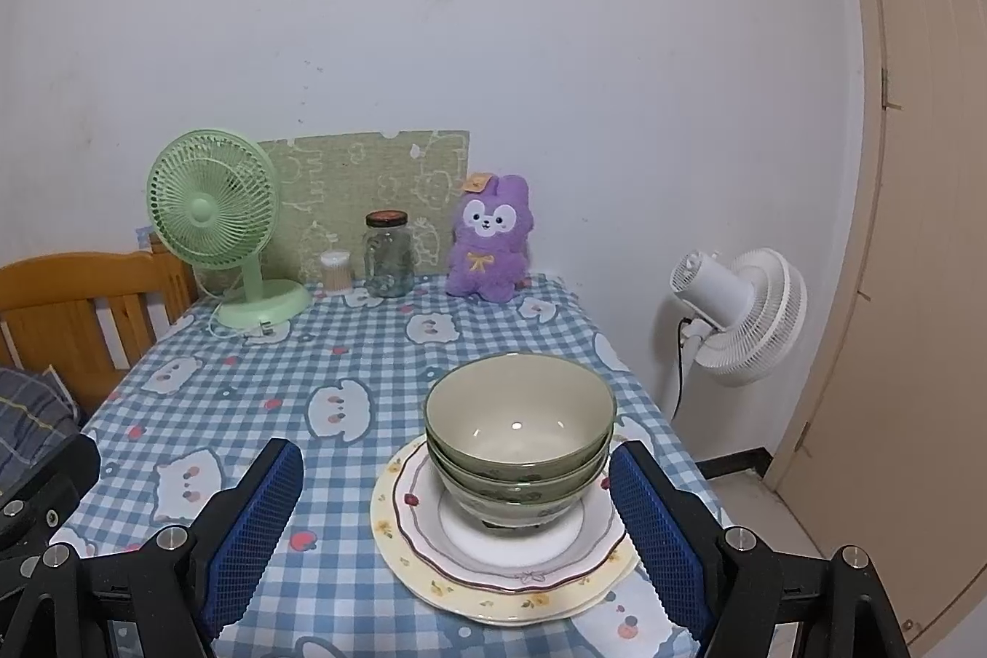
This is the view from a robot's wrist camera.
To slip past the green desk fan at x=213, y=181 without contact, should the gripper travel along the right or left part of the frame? right
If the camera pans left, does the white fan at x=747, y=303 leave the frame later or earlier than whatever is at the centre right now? earlier
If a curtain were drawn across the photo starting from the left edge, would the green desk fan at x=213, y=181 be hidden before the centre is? yes
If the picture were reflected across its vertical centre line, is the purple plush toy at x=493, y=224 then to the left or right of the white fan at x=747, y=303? right
